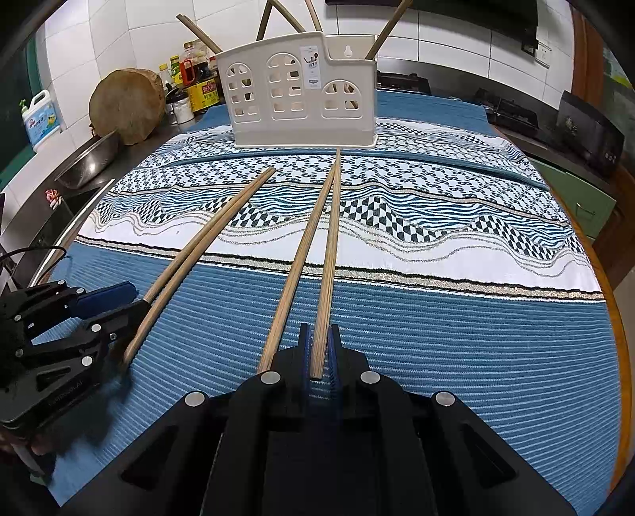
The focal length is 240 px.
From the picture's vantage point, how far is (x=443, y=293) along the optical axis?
0.139 meters

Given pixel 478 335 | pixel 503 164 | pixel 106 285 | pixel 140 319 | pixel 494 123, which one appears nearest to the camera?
pixel 478 335

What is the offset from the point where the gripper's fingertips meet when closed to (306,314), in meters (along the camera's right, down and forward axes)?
(-0.007, -0.011, 0.011)

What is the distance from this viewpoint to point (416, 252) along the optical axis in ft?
0.528

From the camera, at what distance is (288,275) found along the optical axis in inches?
6.23

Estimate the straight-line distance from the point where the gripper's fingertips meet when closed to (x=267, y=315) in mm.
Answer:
35

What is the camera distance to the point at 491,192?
197 millimetres

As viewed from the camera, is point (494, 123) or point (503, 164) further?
point (494, 123)

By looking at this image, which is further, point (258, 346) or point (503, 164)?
point (503, 164)

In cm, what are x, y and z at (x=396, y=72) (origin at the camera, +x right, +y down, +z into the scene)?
(32.9, -81.0, 72.0)

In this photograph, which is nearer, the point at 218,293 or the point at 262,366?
the point at 262,366

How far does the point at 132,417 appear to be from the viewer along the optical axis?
3.96 inches

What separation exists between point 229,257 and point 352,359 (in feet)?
0.407

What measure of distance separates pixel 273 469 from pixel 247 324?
0.085m

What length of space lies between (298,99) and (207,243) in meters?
0.187

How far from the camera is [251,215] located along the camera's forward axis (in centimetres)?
20.2

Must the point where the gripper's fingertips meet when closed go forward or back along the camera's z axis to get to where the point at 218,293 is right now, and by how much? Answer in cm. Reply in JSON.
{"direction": "forward", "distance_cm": 2.6}

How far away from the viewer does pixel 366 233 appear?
17.5cm

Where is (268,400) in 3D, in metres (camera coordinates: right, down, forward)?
(-0.015, 0.040, 0.066)

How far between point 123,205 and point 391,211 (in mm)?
351

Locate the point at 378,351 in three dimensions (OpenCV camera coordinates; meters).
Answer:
(0.033, 0.043, 0.122)

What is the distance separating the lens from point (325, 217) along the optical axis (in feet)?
0.624

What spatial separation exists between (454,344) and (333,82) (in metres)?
0.261

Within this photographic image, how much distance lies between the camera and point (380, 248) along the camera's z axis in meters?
0.165

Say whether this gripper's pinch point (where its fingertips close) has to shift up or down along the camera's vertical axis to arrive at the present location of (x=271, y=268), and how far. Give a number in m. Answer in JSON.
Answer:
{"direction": "up", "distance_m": 0.038}

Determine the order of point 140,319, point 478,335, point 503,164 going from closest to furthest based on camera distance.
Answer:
point 478,335, point 140,319, point 503,164

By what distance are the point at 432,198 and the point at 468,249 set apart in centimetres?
6.4
